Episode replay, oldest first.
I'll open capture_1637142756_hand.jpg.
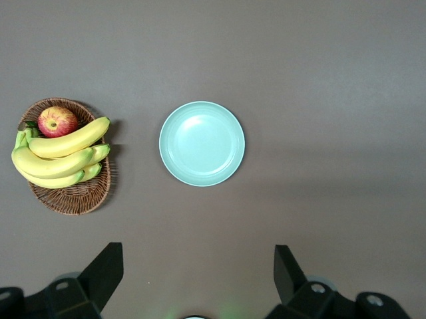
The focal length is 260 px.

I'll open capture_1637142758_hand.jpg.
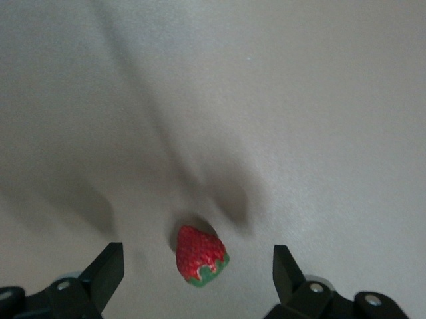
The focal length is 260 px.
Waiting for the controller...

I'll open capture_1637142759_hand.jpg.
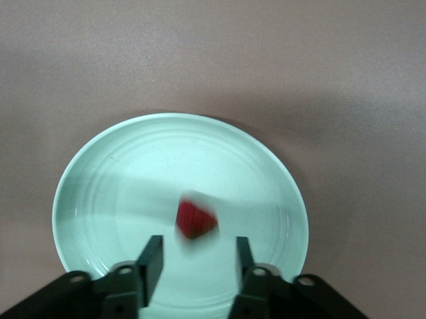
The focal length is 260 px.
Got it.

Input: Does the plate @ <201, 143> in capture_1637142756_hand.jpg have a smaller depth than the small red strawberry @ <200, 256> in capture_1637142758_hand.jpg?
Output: No.
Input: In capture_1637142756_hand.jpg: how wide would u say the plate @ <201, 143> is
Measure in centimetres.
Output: 20.0
